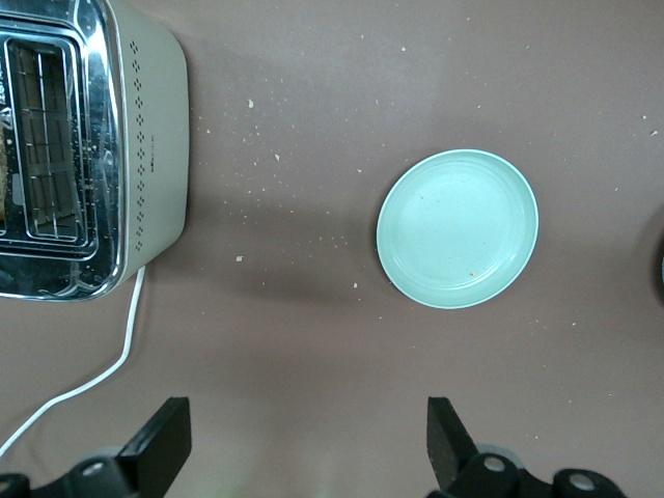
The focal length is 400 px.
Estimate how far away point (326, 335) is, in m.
0.543
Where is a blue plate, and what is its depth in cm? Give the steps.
Pixel: (460, 222)
Edges: (398, 288), (516, 170)
Apparent size = √((516 - 398)² + (288 - 170)²) = 167 px
Real size ≈ 19.9 cm
Distance = focal length · real size / apparent size = 400 · 19.9 / 167 = 47.7 cm
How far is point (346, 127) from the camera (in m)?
0.466
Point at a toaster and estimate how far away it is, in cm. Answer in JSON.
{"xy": [95, 98], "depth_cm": 27.7}
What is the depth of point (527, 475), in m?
0.105
